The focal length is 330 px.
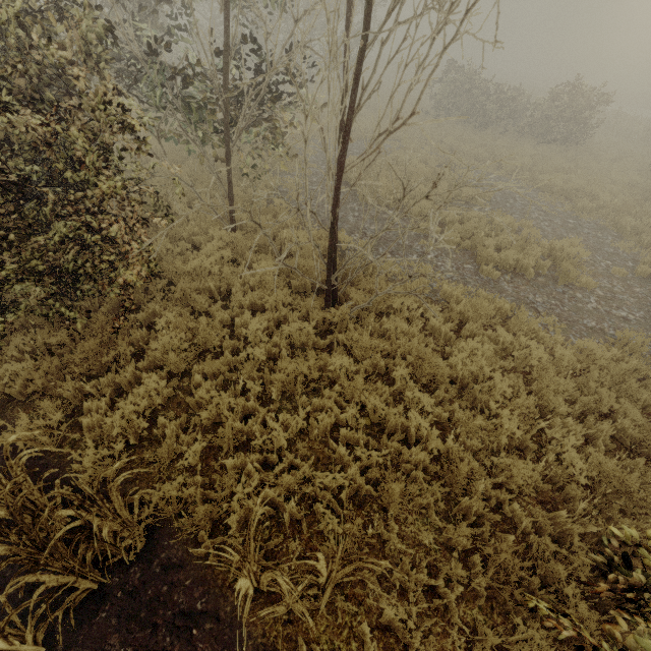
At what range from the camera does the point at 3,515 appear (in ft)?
9.34

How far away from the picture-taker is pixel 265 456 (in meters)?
4.39

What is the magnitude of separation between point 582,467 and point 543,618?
1937mm

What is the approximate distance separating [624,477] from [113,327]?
24.1 ft

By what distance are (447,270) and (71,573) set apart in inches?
350

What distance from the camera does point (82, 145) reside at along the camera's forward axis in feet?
12.5

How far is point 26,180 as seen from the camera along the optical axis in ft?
13.0

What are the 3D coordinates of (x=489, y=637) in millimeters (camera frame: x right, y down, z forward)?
(1652, 3135, 3273)

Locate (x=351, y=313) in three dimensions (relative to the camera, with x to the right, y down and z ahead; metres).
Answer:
(0.50, -0.23, 6.29)

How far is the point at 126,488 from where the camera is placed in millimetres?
4109

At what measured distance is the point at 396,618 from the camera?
326 centimetres

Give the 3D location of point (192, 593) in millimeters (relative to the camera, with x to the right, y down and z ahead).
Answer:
(-1406, 2839, 3447)

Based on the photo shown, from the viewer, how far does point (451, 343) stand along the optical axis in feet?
21.2

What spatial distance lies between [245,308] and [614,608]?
21.3ft

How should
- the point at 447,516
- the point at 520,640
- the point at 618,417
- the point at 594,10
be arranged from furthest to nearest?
the point at 594,10, the point at 618,417, the point at 447,516, the point at 520,640

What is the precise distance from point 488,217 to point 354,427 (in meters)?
10.2

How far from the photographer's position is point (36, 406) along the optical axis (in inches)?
172

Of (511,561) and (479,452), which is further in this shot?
(479,452)

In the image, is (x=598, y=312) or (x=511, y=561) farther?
(x=598, y=312)

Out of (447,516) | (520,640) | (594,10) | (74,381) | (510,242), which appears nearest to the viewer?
(520,640)

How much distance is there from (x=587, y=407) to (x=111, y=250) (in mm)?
8033

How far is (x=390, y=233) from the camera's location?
10016mm

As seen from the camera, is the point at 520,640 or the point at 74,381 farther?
the point at 74,381
